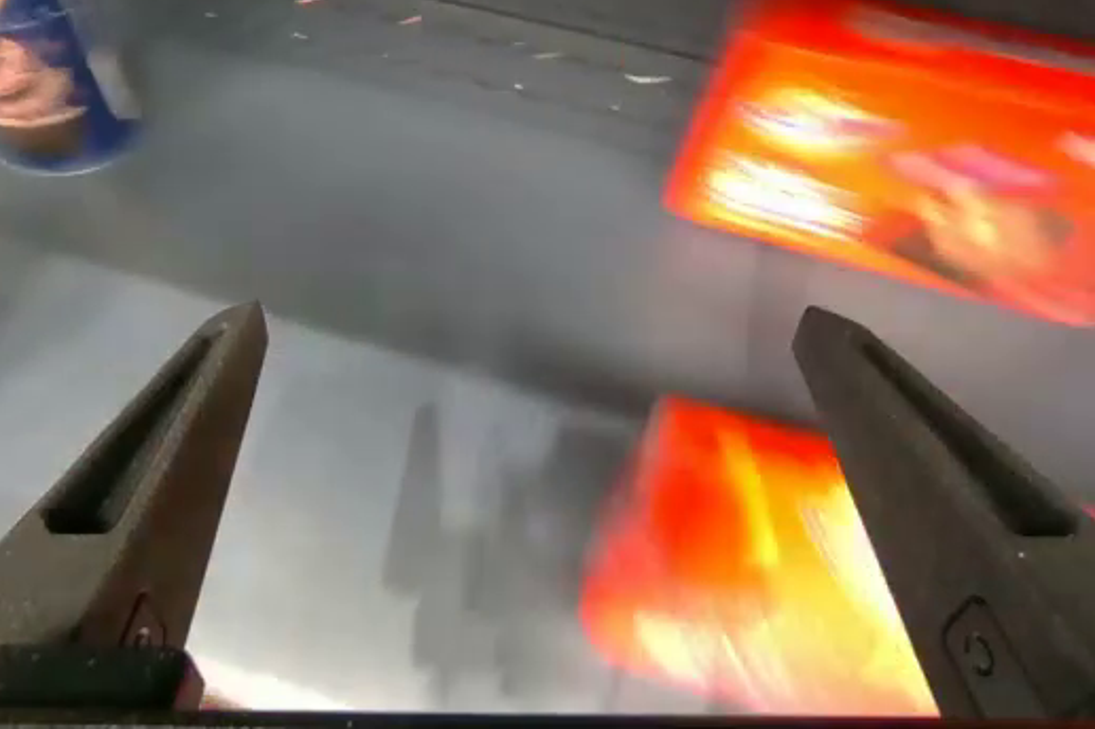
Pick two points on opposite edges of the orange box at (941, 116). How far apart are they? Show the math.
Physical span ≈ 11.1 cm
Edge pixels: (908, 277), (962, 20)
Span in pixels = sqrt((962 - 908)^2 + (277 - 20)^2) = 263 px
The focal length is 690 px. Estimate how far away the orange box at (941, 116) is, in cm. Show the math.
Depth = focal length * physical span / span in pixels = 690 * 11.1 / 263 = 29.1 cm
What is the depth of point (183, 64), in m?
0.407
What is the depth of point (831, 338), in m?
0.113
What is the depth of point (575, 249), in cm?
35.6
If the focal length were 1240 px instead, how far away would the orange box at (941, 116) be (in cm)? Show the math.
Depth = focal length * physical span / span in pixels = 1240 * 11.1 / 263 = 52.3 cm
